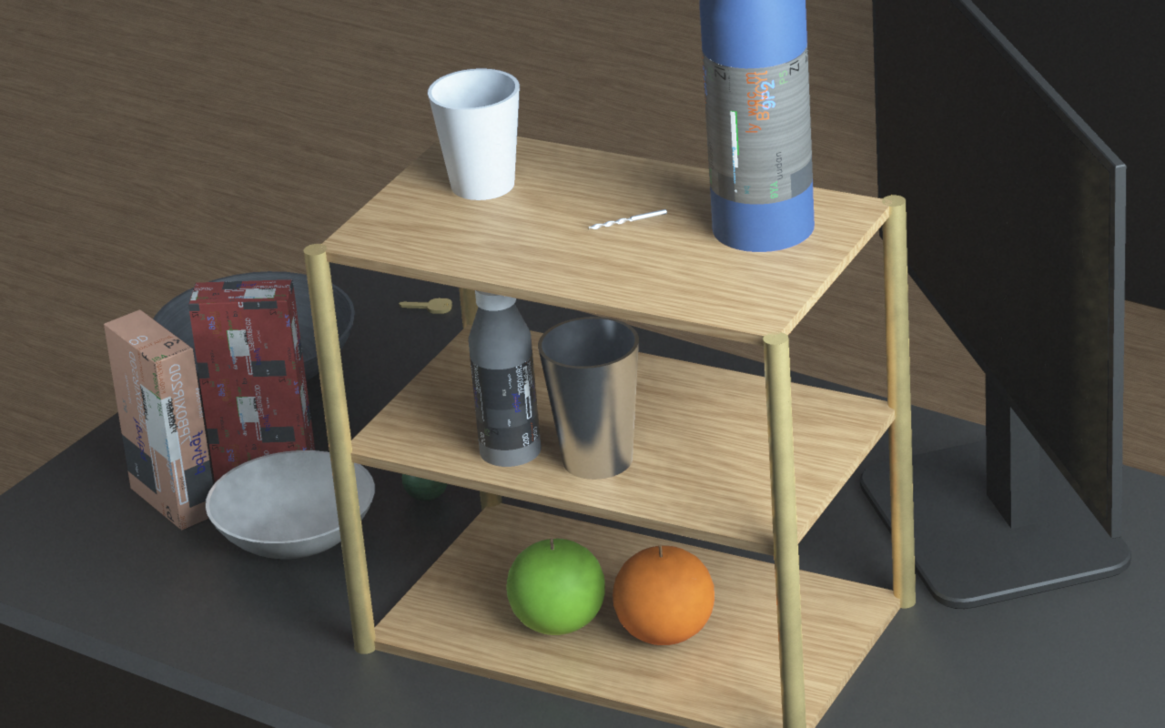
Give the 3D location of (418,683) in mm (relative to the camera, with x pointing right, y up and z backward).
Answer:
(-130, -253, -2710)

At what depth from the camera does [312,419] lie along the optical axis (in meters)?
3.067

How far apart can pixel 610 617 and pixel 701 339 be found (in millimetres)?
2160

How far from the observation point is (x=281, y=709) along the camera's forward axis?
2402 millimetres

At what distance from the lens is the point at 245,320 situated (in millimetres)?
2882

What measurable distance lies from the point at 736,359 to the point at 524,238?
22.79 inches

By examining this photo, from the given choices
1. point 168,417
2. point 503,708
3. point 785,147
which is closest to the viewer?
point 785,147

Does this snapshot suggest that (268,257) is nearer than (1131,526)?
No

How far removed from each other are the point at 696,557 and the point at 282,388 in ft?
1.386

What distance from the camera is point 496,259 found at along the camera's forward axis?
2537 millimetres

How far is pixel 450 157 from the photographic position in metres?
2.606

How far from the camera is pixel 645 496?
2.576 metres

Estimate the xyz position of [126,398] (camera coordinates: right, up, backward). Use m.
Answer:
(-0.389, -0.029, -2.921)

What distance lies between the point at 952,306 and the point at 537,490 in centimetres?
43.4

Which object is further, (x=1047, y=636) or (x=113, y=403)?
(x=113, y=403)

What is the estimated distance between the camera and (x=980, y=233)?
8.904 feet

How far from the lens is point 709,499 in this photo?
101.04 inches

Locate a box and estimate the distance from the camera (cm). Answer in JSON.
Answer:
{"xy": [160, 417], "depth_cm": 287.2}
